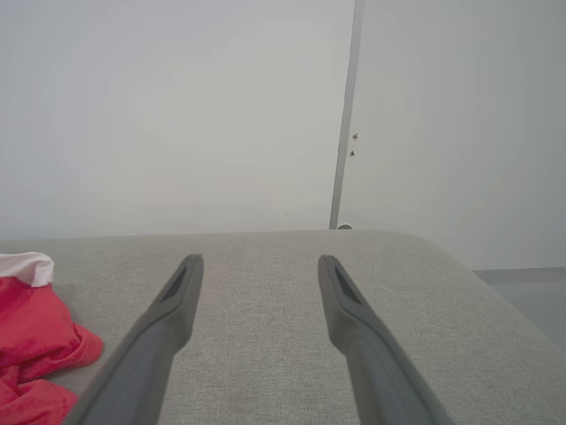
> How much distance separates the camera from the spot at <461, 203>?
Estimated at 0.741 metres.
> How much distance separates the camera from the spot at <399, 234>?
Estimated at 0.503 metres.
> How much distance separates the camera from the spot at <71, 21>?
Estimated at 0.434 metres.
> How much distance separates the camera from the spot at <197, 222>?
Estimated at 0.627 metres.
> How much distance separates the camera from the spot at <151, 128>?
Estimated at 0.530 metres.
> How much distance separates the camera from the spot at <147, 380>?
Estimated at 0.064 metres.
